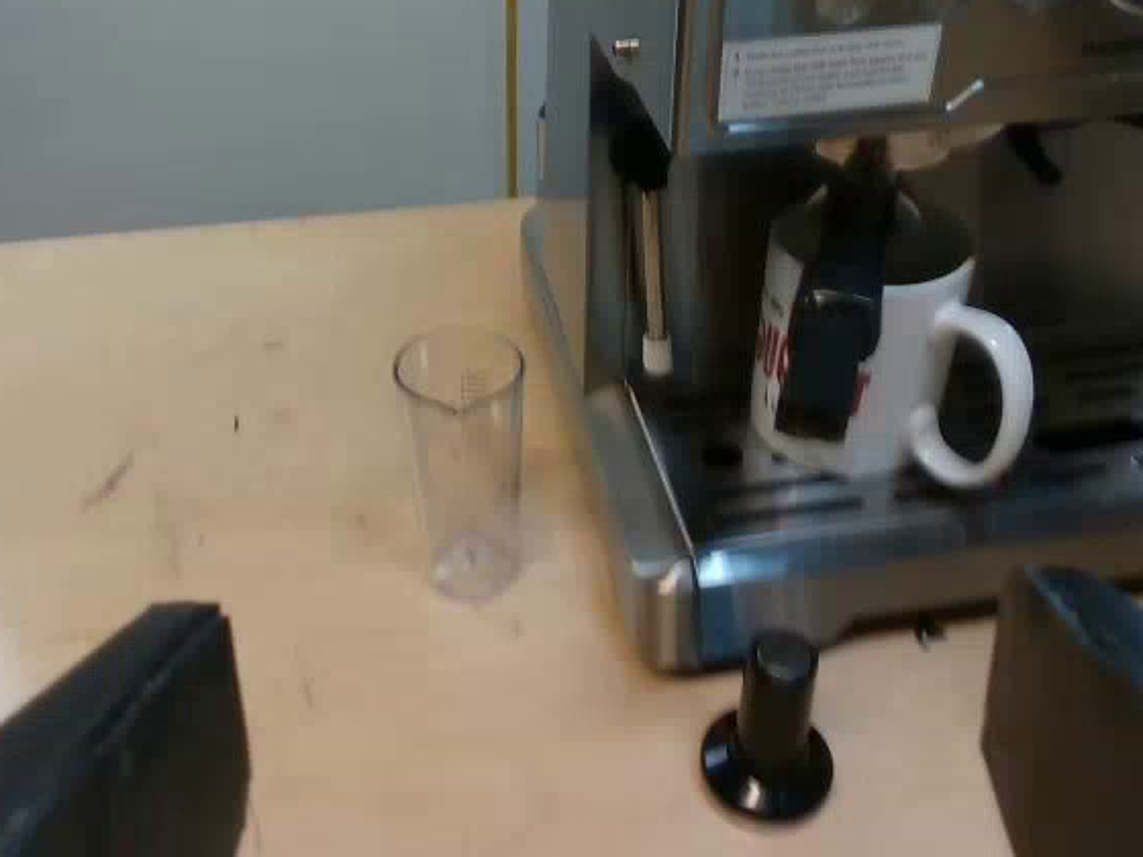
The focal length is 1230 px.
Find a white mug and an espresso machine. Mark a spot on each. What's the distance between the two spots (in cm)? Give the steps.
White mug: at (892, 429), depth ~ 49.9 cm
Espresso machine: at (743, 21), depth ~ 35.9 cm
Gap in the image plane ~ 14.5 cm
Depth gap = 49.9 - 35.9 = 14.0 cm
Total distance = sqrt(gap in the image plane**2 + depth gap**2) = sqrt(14.5**2 + 14.0**2) = 20.2 cm
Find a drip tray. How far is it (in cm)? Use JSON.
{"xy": [819, 556], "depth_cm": 48.4}
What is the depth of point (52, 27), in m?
1.01
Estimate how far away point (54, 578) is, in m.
0.54
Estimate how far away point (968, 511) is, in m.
0.50
